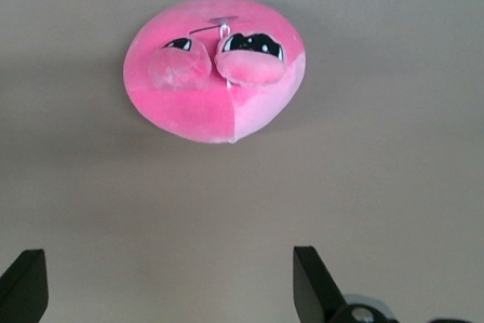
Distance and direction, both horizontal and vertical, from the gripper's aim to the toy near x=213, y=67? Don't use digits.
Right three centimetres, up seven centimetres.
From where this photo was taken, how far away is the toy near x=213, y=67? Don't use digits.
Thirty-five centimetres.
